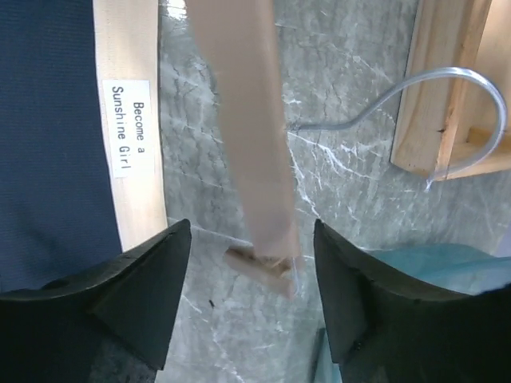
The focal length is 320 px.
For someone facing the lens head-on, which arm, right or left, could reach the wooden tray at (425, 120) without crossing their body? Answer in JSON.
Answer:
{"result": "left"}
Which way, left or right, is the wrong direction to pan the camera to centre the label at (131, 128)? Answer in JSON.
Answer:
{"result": "right"}
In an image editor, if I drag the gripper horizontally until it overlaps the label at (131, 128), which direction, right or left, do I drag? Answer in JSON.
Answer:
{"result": "left"}
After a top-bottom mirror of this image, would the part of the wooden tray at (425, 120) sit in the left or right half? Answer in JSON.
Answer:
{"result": "right"}
